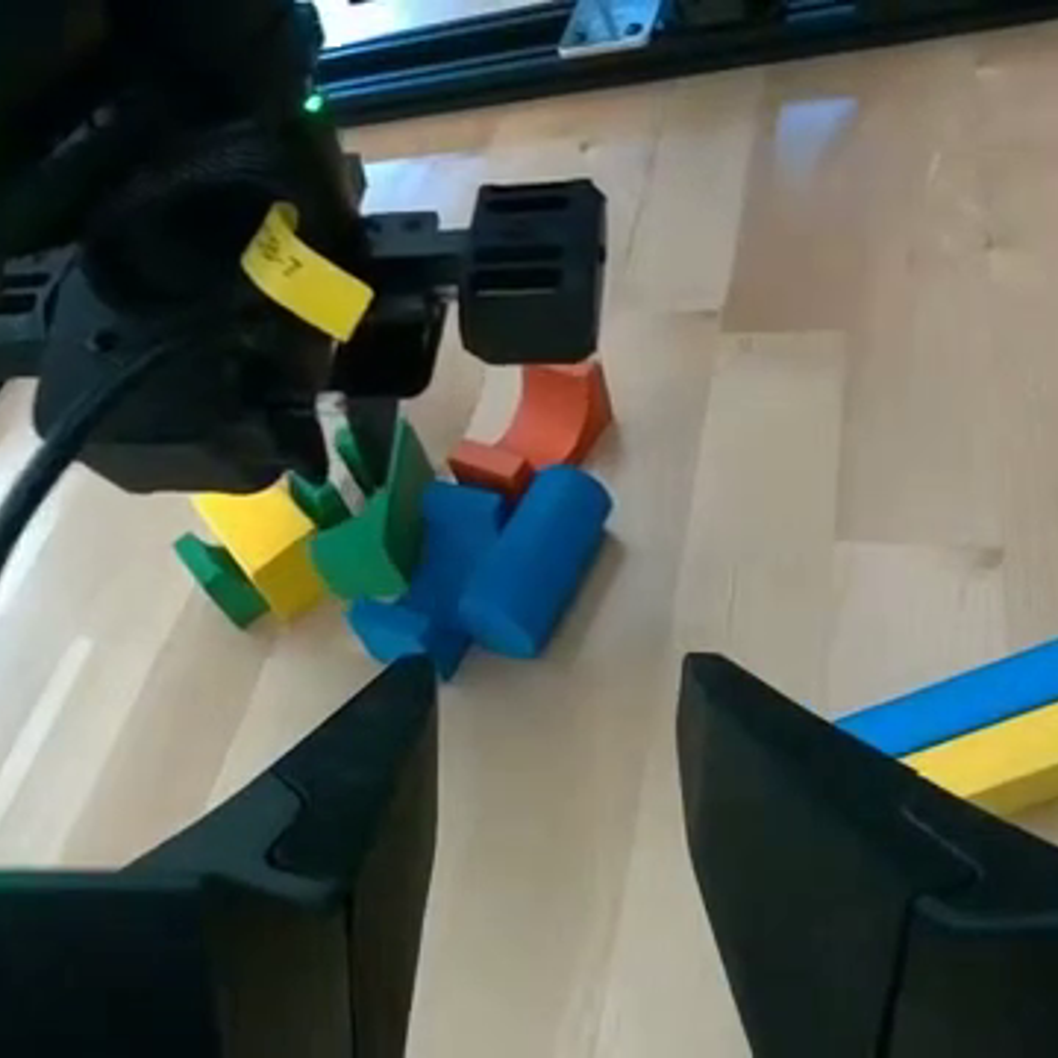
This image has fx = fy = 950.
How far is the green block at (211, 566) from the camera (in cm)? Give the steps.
Real span ≈ 4.0 cm
Opposite edges: (187, 536), (255, 621)
Span in the image = √((255 - 187)² + (621 - 536)²) = 109 px
Depth = focal length × real span / span in the image = 950 × 4.0 / 109 = 34.9 cm
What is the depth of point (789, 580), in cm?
29.9
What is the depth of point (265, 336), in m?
0.199
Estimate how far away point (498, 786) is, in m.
0.287
